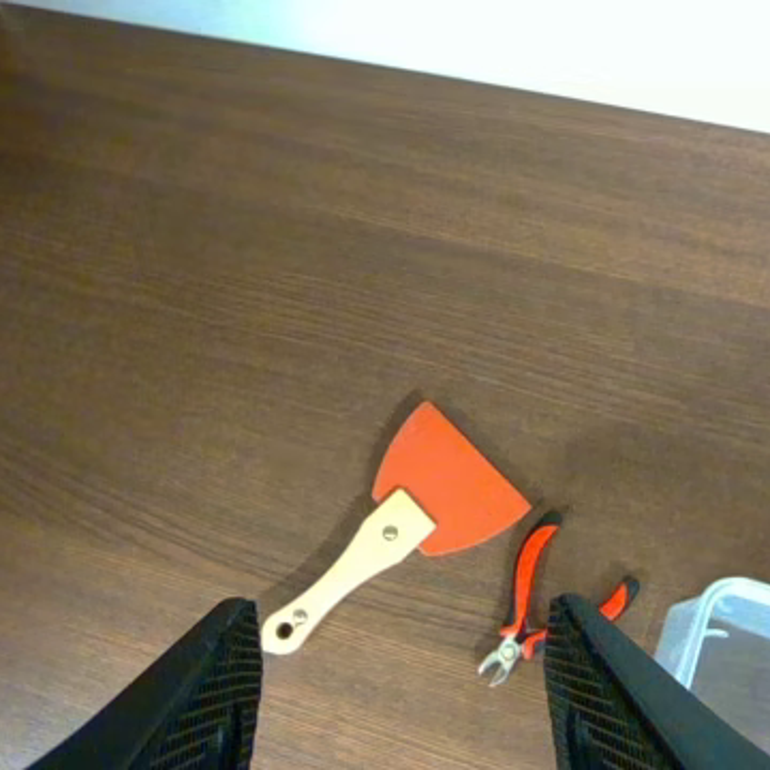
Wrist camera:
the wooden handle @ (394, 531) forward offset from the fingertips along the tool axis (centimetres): 28.9
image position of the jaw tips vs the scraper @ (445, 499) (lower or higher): lower
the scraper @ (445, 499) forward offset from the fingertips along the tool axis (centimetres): 30.3
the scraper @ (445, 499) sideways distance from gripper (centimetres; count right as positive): +2.3
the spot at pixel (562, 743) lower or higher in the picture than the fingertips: lower
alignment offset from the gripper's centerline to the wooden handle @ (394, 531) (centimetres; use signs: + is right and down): -1.0, +20.7
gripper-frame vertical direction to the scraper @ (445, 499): down
